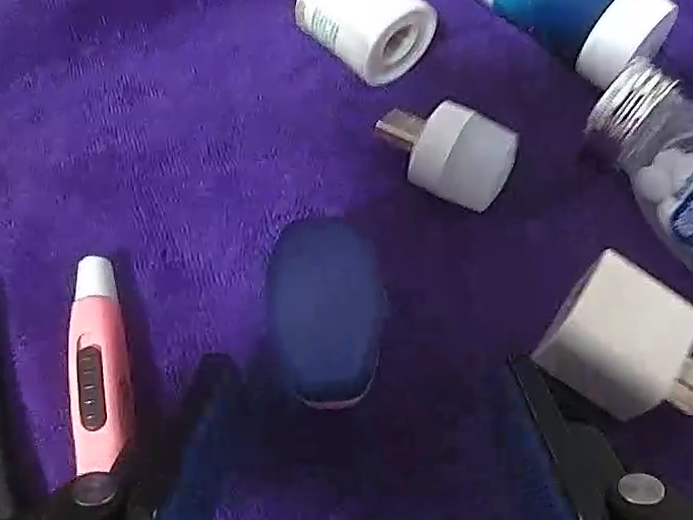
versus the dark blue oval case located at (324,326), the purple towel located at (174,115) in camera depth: farther
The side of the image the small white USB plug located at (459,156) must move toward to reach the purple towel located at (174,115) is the left.
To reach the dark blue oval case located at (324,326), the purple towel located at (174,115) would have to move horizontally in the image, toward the right.
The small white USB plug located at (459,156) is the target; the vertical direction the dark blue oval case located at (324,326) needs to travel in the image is up.
